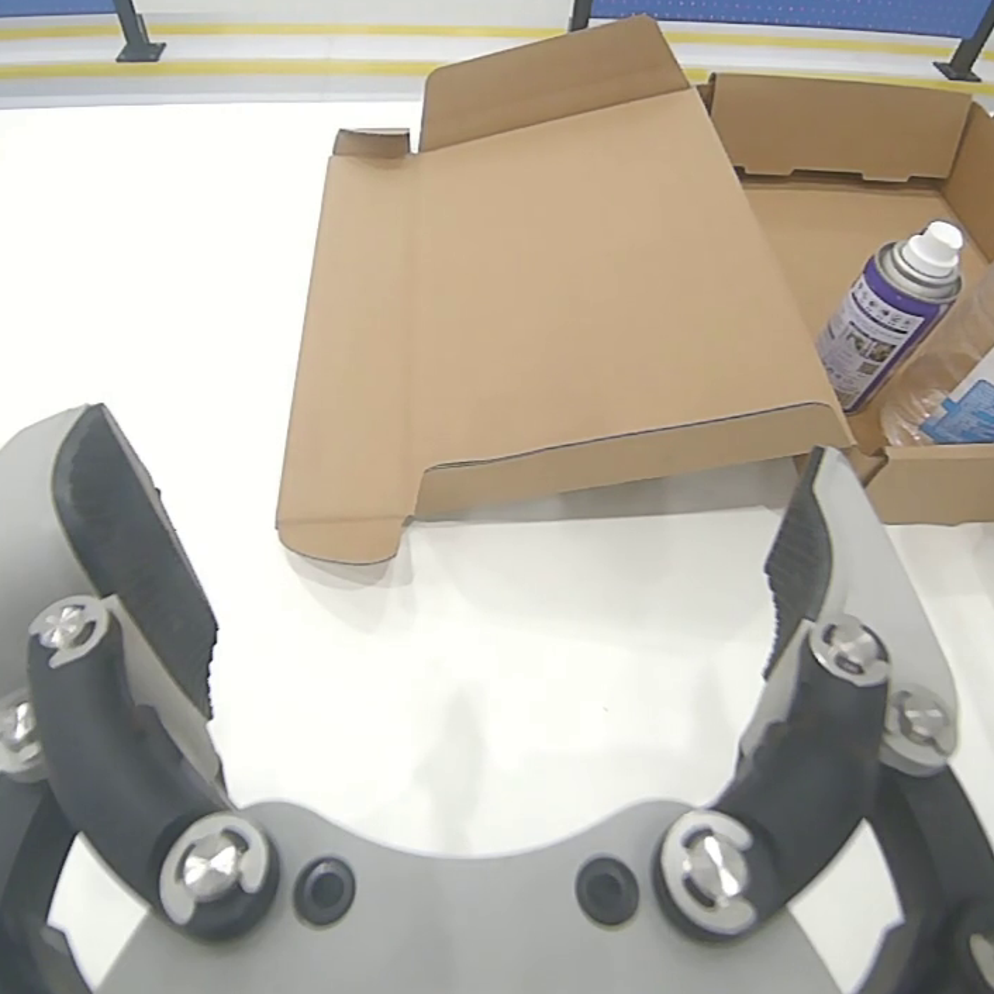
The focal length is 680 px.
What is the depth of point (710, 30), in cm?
224.6
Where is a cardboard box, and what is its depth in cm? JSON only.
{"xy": [551, 300], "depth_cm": 38.2}
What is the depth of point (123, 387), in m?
0.376
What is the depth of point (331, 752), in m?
0.273
